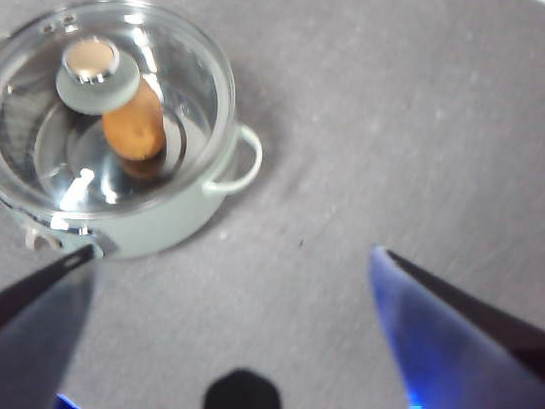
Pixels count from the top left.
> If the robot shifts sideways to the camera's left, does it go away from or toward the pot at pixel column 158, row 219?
Toward.
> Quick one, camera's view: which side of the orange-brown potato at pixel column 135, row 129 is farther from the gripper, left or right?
Left.
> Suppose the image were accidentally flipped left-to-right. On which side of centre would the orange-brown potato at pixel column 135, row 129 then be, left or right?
Right.
